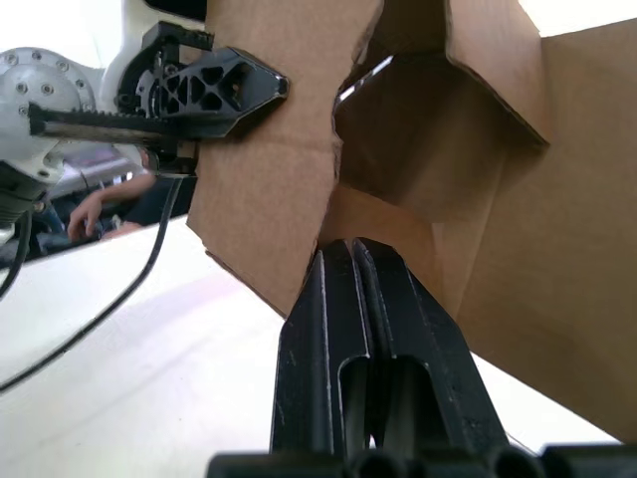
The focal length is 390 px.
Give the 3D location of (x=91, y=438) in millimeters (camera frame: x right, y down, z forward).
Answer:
(-177, 160, 308)

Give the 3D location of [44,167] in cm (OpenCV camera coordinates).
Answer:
(-15.9, -4.0, 22.9)

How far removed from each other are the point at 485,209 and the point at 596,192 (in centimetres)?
3.0

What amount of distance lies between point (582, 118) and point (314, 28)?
0.227 feet

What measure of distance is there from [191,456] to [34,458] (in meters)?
0.12

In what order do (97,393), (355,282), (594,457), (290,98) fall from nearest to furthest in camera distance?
(594,457) < (355,282) < (290,98) < (97,393)

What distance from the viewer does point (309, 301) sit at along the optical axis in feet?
0.23

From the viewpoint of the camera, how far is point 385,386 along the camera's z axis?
2.44 inches

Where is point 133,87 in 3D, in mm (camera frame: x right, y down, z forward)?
(-80, -65, 172)

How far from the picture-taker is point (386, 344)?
6.2cm

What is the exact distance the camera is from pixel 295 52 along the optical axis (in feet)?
0.34

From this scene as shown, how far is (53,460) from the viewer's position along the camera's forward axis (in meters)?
0.29

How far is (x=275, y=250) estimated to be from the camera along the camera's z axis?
102 millimetres

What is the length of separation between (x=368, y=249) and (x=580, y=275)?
0.05 metres

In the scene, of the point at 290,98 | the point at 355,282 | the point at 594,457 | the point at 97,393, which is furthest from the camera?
the point at 97,393

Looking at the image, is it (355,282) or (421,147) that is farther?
(421,147)

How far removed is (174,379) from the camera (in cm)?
36.0

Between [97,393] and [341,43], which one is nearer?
[341,43]

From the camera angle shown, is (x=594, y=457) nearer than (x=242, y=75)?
Yes

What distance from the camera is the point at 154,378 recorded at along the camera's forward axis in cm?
36.1

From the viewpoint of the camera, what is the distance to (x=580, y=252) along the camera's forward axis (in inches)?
3.54

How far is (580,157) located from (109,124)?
0.475 ft

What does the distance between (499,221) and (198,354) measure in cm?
34.7
